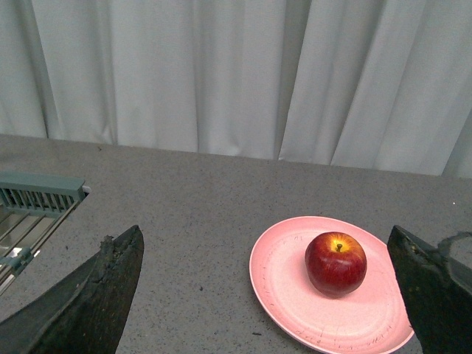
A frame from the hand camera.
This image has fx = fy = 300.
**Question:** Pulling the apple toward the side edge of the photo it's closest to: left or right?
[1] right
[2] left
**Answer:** 1

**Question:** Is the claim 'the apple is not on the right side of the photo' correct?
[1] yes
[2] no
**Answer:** 2

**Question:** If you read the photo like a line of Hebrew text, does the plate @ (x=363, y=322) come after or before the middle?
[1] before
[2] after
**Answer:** 1

